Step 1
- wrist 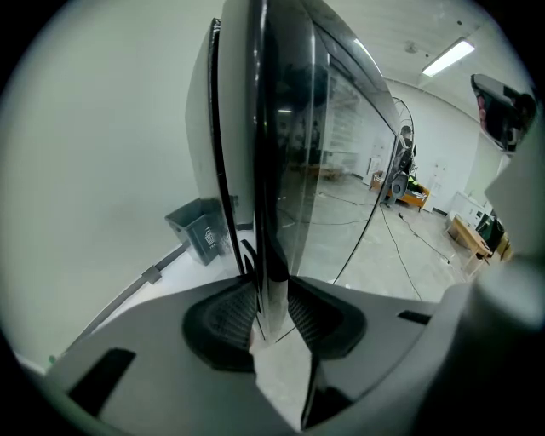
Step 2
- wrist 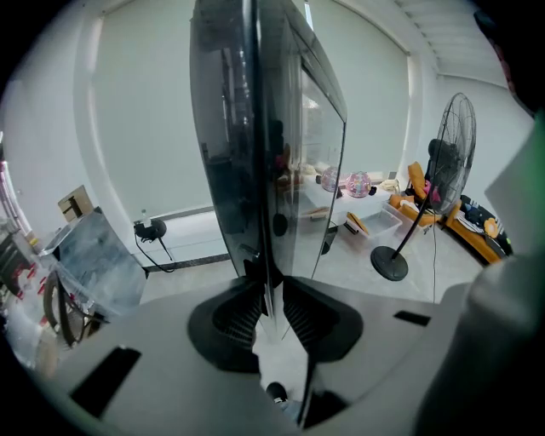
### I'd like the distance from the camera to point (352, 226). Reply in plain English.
Point (352, 226) has a depth from the camera of 107.2cm.

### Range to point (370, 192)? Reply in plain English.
Point (370, 192) sits 127.8cm from the camera.

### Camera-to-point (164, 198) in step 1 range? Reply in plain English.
The estimated depth of point (164, 198) in step 1 from the camera is 49.1cm.

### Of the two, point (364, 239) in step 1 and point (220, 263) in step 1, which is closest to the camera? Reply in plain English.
Comparing how far point (364, 239) in step 1 and point (220, 263) in step 1 are from the camera, the nearer is point (220, 263) in step 1.

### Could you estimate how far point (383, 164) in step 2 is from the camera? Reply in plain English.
The z-distance from the camera to point (383, 164) in step 2 is 136.2cm.

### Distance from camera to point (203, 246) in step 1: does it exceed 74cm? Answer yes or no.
no

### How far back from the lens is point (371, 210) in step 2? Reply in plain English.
The z-distance from the camera to point (371, 210) in step 2 is 135.8cm.

